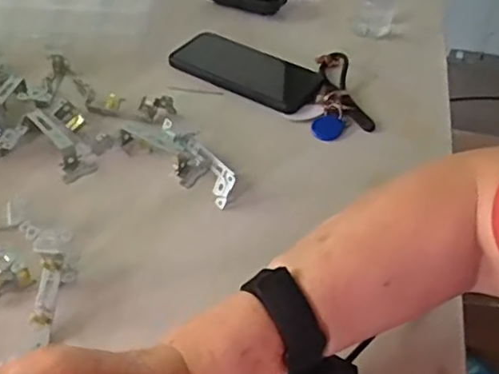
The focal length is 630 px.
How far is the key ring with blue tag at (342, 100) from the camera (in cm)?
68.5
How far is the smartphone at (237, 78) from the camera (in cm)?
71.4
